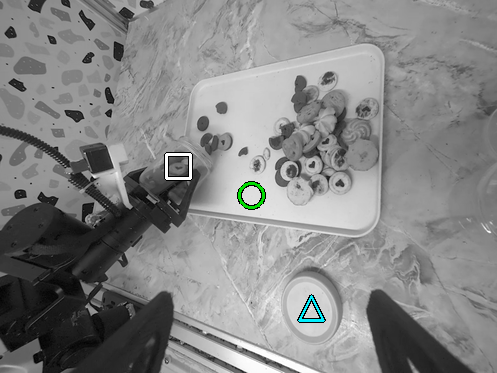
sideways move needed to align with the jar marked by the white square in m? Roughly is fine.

0.16 metres to the left

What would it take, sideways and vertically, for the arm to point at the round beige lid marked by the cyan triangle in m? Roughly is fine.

0.05 metres to the right, then 0.19 metres down

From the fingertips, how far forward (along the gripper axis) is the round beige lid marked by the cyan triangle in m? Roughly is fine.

0.12 metres

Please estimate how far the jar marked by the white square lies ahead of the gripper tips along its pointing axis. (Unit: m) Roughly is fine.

0.27 metres

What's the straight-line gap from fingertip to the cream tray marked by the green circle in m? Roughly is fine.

0.29 metres

